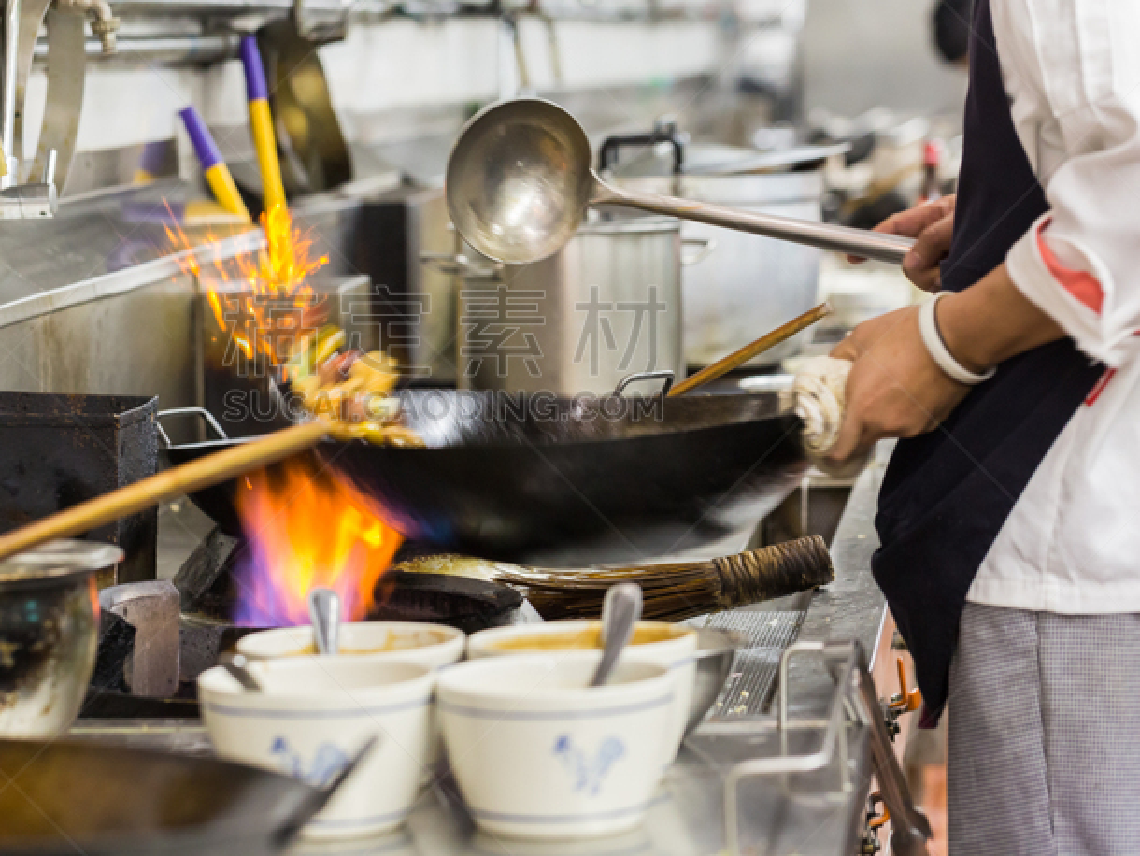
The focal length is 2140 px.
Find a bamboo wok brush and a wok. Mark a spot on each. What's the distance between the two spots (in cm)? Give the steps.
Bamboo wok brush: at (656, 580), depth ≈ 133.8 cm
Wok: at (561, 468), depth ≈ 131.5 cm
Gap across the image ≈ 9.4 cm
Depth gap = 133.8 - 131.5 = 2.3 cm
Distance = sqrt(gap across the image^2 + depth gap^2) = sqrt(9.4^2 + 2.3^2) = 9.7 cm
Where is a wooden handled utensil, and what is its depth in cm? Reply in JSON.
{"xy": [139, 496], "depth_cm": 99.4}
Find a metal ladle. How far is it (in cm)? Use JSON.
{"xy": [559, 185], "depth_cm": 160.8}
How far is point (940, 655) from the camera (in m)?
1.224
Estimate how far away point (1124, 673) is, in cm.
117.4
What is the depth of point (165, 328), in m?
1.823
